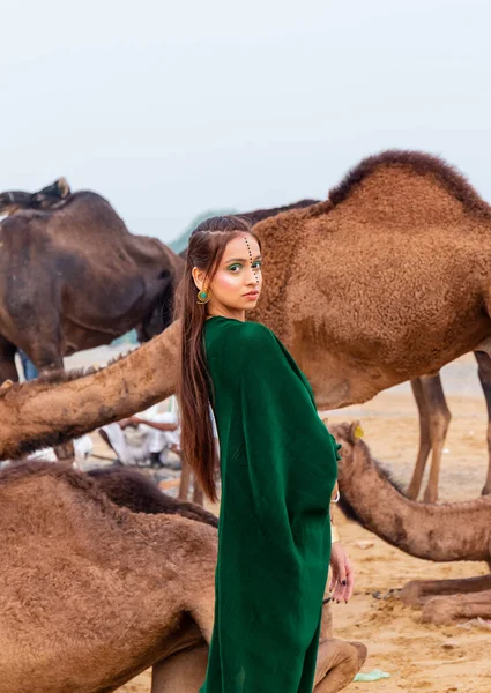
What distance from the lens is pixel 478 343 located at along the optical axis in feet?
20.8

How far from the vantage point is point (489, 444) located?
8.09 m

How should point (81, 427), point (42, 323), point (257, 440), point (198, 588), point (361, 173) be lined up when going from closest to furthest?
point (257, 440)
point (198, 588)
point (81, 427)
point (361, 173)
point (42, 323)

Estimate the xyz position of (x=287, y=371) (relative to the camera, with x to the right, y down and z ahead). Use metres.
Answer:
(0.10, 0.06, 2.54)

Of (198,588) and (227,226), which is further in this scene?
(198,588)

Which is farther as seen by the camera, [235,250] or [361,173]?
[361,173]

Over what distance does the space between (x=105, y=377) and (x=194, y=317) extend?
2388mm

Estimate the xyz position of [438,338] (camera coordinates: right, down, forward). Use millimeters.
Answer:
(1053, -41, 6035)

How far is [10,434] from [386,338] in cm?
232

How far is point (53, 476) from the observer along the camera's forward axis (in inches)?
152

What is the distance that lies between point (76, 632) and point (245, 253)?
150 cm

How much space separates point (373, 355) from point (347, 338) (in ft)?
0.62

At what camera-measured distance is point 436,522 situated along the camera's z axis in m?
4.91

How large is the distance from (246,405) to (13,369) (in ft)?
24.8

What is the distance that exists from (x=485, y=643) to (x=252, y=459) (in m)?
2.58

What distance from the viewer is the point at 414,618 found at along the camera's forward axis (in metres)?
5.20

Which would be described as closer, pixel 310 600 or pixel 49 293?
pixel 310 600

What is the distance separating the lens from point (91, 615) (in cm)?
354

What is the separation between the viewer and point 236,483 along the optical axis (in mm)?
2555

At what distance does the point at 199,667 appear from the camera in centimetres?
369

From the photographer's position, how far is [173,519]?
12.6ft

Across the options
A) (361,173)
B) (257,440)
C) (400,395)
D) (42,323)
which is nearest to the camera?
(257,440)

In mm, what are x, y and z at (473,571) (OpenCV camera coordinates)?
(1270, 1254, 6172)
